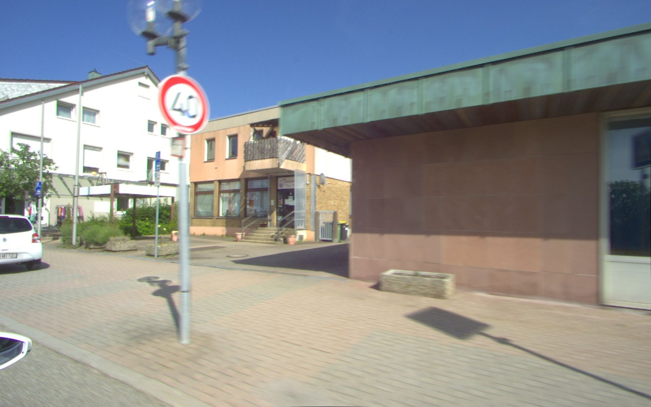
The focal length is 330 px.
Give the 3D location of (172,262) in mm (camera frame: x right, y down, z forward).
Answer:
(-4662, 1527, 10129)

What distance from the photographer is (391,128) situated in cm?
619

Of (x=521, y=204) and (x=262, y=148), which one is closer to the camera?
(x=521, y=204)

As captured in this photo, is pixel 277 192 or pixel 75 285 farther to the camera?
pixel 277 192

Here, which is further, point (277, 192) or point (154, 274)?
point (277, 192)

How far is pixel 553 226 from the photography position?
5332mm

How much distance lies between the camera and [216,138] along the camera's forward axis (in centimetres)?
2222

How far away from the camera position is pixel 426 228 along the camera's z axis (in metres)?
6.39

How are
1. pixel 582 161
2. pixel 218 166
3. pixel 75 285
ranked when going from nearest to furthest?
pixel 582 161 → pixel 75 285 → pixel 218 166

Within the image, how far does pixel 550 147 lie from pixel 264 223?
1643 centimetres

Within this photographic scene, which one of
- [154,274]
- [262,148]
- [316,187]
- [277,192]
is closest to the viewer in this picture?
[154,274]

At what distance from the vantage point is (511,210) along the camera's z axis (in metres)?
5.65

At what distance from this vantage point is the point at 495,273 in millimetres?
5742

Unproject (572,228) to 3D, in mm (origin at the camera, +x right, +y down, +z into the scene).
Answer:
(3865, 279, 5226)

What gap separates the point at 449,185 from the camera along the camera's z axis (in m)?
6.19

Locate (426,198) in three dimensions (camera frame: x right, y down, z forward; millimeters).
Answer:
(1928, -205, 6405)

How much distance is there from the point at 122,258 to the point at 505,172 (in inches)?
444

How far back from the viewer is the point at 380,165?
689 centimetres

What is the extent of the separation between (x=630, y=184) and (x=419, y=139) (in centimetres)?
338

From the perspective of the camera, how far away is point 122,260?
413 inches

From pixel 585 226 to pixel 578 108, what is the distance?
1.72 m

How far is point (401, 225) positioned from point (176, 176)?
2694 cm

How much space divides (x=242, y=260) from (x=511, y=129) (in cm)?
817
